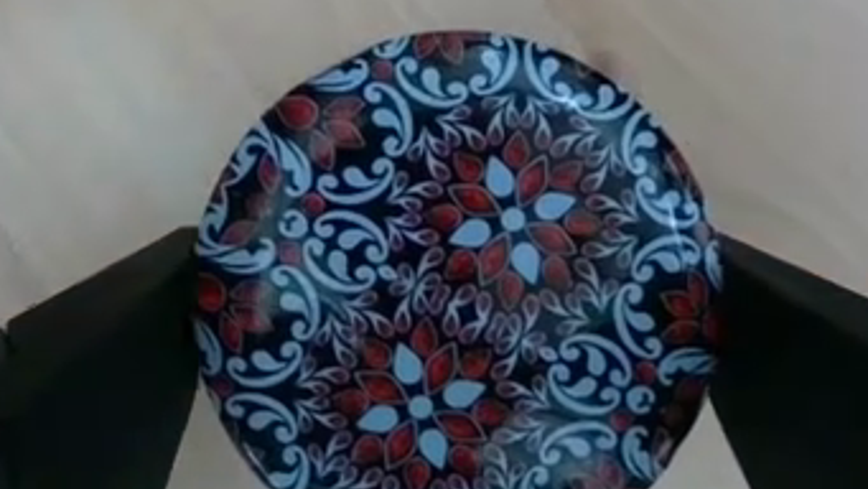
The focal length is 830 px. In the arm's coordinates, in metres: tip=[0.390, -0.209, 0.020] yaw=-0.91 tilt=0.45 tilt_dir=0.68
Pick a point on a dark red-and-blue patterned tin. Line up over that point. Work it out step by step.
Dark red-and-blue patterned tin: at (454, 332)
Where the gripper would land: (445, 266)
Error right in the picture: about -0.001 m
Error up in the picture: about -0.006 m
Picture right, in the arm's axes = (cos(yaw), sin(yaw)) = (cos(-0.91), sin(-0.91)) = (0.614, -0.790)
Picture up, in the arm's axes = (-sin(yaw), cos(yaw)) = (0.790, 0.614)
Move = error right * picture right + error up * picture up = -0.001 * (0.614, -0.790) + (-0.006) * (0.790, 0.614) = (-0.005, -0.003) m
Goal = tip + move = (0.390, -0.209) + (-0.005, -0.003) = (0.385, -0.212) m
Distance to move = sqrt((-0.005)^2 + (-0.003)^2) = 0.006 m
Lined up before moving (within 0.02 m)? 0.006 < 0.02, so yes
